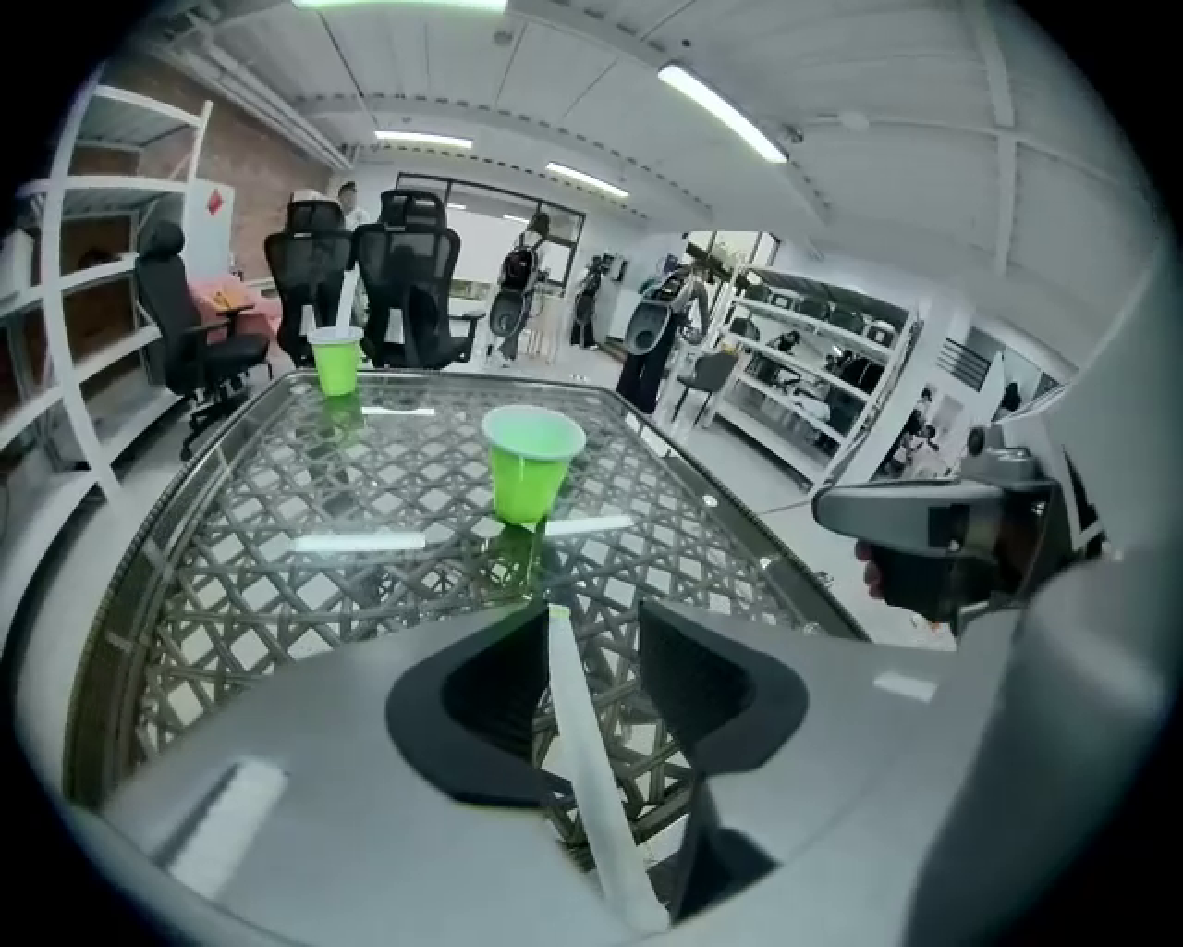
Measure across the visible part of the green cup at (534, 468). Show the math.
True size ~ 9.2 cm
Edges: (534, 407), (534, 522)
Size in pixels = 522 - 407 = 115 px
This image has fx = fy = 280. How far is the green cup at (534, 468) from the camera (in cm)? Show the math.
Depth = focal length * true size / size in pixels = 280 * 9.2 / 115 = 22.4 cm
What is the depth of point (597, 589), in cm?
20.4
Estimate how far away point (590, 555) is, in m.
0.23
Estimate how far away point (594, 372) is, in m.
3.48
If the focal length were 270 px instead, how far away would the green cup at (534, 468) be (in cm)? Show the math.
Depth = focal length * true size / size in pixels = 270 * 9.2 / 115 = 21.6 cm
